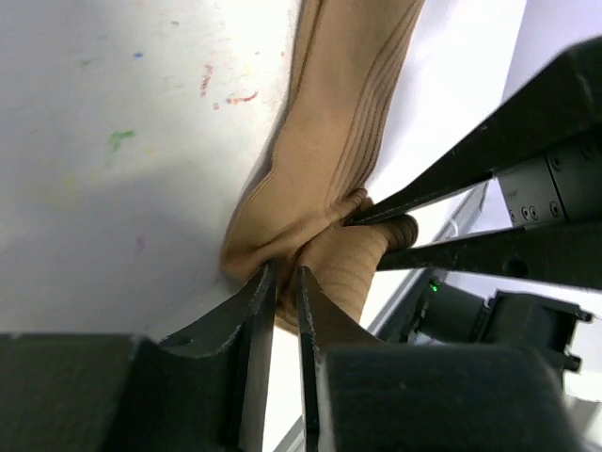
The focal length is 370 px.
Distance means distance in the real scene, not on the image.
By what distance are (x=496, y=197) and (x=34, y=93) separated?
0.657 meters

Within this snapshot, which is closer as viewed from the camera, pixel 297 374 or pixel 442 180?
pixel 442 180

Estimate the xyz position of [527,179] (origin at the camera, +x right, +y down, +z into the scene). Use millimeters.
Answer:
(94, -20, 151)

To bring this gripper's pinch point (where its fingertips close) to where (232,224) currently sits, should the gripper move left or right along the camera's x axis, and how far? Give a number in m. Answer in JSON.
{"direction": "left", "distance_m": 0.018}

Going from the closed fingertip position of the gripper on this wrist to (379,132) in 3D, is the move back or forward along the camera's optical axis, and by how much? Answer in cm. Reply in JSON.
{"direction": "forward", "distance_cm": 3.8}

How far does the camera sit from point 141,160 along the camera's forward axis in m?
0.097

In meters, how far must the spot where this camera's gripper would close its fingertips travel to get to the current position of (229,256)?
0.025

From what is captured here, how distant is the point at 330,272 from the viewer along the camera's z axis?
15.5 cm

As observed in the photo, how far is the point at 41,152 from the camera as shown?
7.8 cm

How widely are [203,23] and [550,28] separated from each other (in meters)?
0.534

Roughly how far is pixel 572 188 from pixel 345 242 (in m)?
0.085

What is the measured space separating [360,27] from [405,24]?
3.7cm

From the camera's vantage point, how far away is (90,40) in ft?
0.259

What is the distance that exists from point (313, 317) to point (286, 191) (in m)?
0.066

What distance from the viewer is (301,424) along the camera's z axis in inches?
10.05

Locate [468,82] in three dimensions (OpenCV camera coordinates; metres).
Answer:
(0.155, -0.133, 0.333)

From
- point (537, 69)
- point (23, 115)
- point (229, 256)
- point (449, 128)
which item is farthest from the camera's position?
point (537, 69)

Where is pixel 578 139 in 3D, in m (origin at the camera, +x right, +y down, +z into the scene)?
(0.088, -0.028, 0.115)

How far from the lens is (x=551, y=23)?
17.95 inches

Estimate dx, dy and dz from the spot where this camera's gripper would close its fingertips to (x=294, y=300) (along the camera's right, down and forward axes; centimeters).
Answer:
(0.4, 1.3, 0.6)

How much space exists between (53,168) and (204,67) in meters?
0.048

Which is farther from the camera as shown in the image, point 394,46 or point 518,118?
point 394,46

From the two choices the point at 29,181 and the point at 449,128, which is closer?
the point at 29,181

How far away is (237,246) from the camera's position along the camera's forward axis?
5.44 inches

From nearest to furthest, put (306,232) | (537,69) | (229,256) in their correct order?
(229,256) < (306,232) < (537,69)

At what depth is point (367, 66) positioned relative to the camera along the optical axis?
163mm

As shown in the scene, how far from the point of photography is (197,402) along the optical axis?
5.3cm
